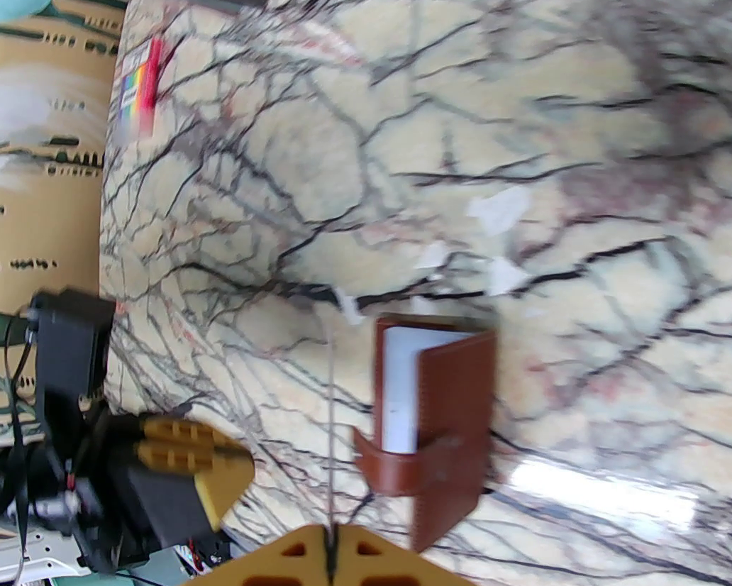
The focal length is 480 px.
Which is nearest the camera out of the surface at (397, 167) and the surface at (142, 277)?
the surface at (397, 167)
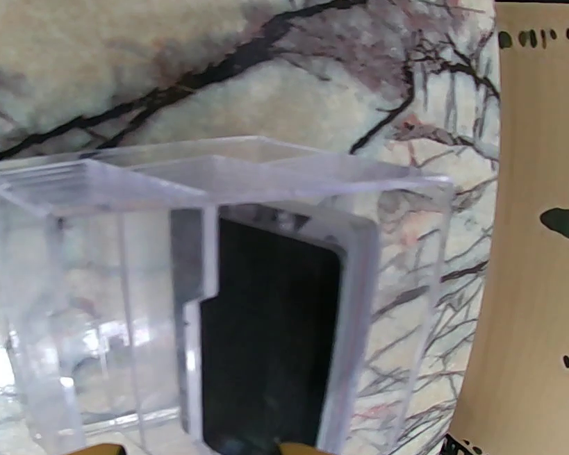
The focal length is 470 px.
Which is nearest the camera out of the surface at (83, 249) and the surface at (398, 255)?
the surface at (83, 249)
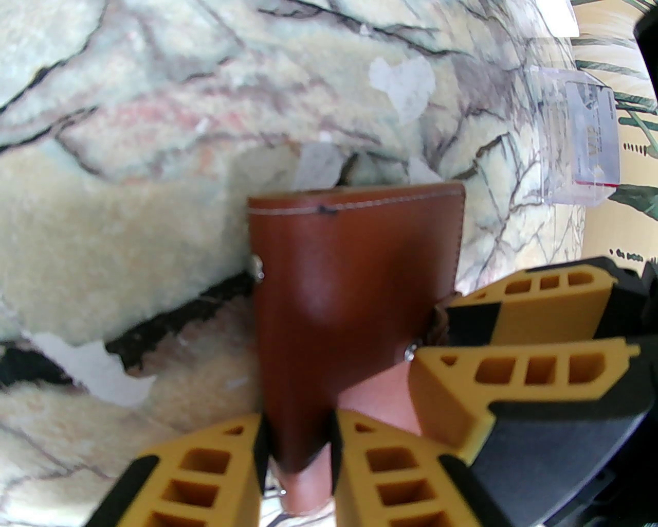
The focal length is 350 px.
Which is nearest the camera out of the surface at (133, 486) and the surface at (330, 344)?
the surface at (133, 486)
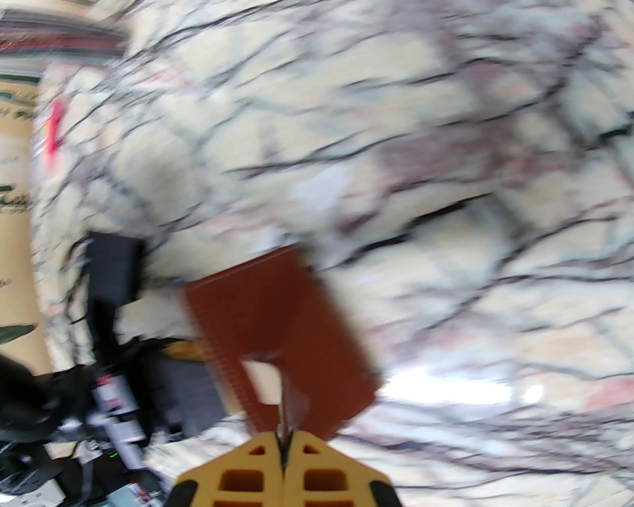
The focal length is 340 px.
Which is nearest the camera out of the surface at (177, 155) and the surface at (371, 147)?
the surface at (371, 147)
